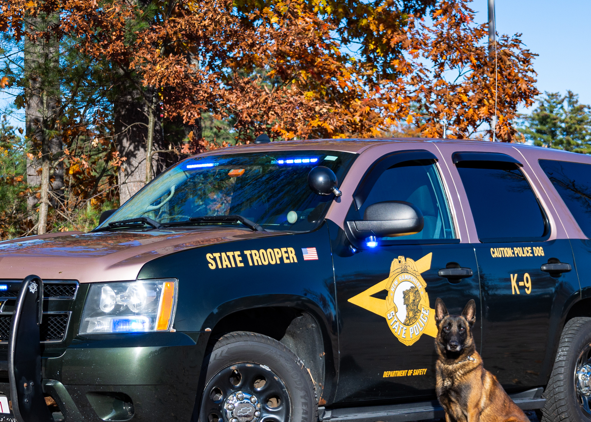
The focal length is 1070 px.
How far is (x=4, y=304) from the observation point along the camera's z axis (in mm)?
5862

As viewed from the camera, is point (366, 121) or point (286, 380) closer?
point (286, 380)

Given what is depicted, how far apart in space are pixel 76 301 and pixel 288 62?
10606 millimetres

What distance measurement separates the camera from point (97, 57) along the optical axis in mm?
13783

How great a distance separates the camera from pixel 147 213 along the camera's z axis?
735 centimetres

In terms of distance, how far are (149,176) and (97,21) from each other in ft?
7.03

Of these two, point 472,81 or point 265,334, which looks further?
point 472,81

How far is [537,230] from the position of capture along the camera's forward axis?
26.0ft

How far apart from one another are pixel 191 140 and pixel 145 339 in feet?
29.5

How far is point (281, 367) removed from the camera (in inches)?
243

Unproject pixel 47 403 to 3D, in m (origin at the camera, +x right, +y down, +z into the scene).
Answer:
(-1.34, 1.04, 5.78)

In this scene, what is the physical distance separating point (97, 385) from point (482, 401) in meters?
2.52

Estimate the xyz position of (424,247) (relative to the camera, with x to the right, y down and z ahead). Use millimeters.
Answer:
(843, 240, 7010)

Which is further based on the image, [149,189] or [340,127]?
[340,127]

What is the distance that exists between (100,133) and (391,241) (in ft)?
28.0

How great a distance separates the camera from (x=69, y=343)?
225 inches

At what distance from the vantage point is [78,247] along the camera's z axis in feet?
20.3

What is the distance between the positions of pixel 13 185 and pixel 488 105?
7.22 m

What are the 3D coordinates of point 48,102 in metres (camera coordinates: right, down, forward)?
(-3.28, -1.44, 14.24)

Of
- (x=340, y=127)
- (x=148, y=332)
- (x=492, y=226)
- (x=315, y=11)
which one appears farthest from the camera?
(x=315, y=11)

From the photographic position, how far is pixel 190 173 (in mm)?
7647

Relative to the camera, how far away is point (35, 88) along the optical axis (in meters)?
14.2

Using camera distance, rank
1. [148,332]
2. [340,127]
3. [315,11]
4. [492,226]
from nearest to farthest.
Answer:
[148,332] → [492,226] → [340,127] → [315,11]
